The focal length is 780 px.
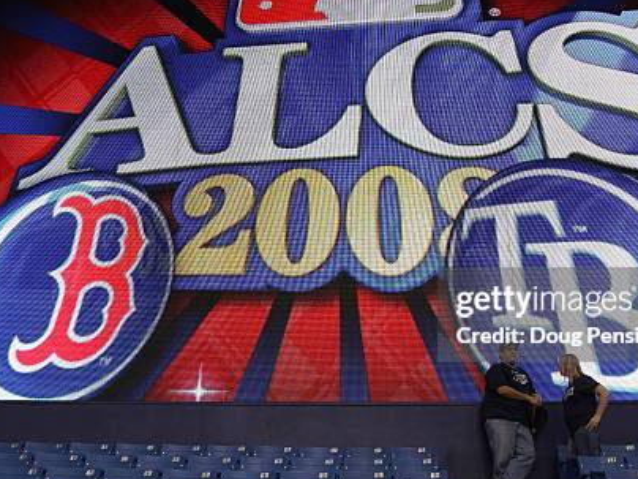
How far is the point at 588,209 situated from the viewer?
663 cm

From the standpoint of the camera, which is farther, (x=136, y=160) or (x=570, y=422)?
(x=136, y=160)

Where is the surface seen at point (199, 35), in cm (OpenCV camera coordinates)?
(-119, -204, 782)

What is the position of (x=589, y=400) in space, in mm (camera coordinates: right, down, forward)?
(1814, 1079, 5231)

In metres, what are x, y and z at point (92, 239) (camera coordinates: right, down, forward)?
(-1.94, 0.00, 6.82)

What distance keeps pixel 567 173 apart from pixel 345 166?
6.45 ft

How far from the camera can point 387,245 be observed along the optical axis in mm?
6614

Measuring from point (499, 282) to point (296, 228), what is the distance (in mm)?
1776

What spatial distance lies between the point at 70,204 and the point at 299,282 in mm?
2189

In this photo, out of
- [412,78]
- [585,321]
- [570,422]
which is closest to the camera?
[570,422]

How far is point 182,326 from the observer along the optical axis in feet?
21.1

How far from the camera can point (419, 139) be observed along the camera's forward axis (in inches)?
279

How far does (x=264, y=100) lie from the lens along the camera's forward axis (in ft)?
24.4

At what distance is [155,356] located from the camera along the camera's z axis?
6361 millimetres

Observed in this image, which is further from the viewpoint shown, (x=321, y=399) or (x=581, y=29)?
(x=581, y=29)

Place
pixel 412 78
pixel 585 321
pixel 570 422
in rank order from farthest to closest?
pixel 412 78 > pixel 585 321 > pixel 570 422

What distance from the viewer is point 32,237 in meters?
6.87

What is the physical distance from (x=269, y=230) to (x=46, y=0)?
11.9ft

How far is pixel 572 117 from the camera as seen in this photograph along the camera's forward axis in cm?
706

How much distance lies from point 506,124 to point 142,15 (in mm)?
3829

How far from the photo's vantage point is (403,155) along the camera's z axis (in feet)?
23.0

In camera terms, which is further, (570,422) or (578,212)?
(578,212)

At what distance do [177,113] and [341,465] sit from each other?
386 centimetres
